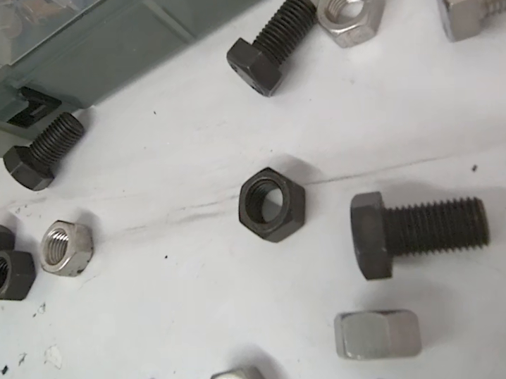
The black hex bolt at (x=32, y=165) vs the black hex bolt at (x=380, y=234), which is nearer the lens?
The black hex bolt at (x=380, y=234).

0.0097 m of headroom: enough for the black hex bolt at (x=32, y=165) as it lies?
Nope.

